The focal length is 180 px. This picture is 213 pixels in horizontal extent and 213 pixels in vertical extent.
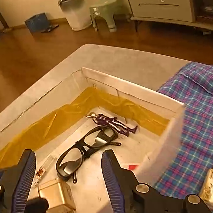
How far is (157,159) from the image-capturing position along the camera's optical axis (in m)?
0.20

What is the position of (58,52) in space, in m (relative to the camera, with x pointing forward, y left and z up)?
(1.937, 0.532, 0.616)

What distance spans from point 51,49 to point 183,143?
2064mm

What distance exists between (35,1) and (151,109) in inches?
134.69

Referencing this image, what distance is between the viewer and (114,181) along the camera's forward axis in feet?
0.30

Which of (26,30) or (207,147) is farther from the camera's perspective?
(26,30)

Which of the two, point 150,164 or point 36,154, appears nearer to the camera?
point 150,164

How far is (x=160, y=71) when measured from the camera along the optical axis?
47.0cm

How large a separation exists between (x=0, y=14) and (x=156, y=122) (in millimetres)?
5417

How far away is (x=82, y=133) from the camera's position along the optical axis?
1.282 ft

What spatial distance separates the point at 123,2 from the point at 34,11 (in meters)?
2.10

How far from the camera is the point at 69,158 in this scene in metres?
0.35

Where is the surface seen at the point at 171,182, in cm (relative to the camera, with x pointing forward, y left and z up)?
(26.6, -11.1, -12.1)

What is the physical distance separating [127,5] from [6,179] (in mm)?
2112

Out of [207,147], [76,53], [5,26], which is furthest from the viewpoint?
[5,26]

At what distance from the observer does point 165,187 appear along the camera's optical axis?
0.861ft

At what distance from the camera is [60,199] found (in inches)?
9.54

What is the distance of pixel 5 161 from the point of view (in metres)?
0.30

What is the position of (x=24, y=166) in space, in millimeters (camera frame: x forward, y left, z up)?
(87, 43, -34)

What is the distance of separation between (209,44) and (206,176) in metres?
1.39

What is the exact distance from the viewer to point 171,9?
1.25 metres

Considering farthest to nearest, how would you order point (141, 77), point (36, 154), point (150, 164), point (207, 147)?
point (141, 77) > point (36, 154) > point (207, 147) > point (150, 164)
